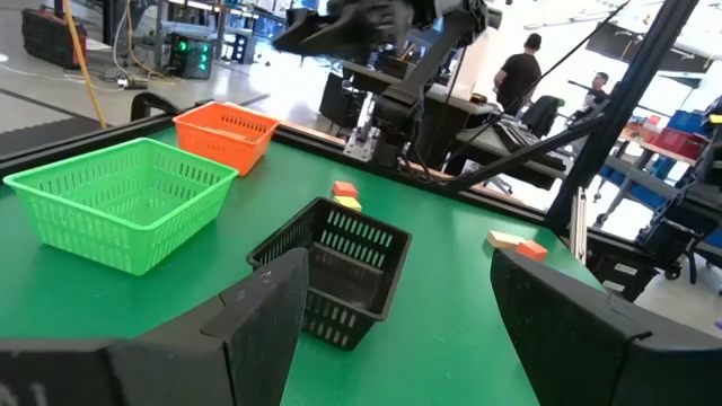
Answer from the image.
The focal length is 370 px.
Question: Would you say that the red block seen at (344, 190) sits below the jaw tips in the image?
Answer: No

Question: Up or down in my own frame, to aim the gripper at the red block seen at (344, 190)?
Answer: Down

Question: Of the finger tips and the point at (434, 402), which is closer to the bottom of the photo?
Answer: The point at (434, 402)

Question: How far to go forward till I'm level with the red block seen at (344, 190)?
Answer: 418 millimetres

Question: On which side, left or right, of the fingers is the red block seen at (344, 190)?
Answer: Left

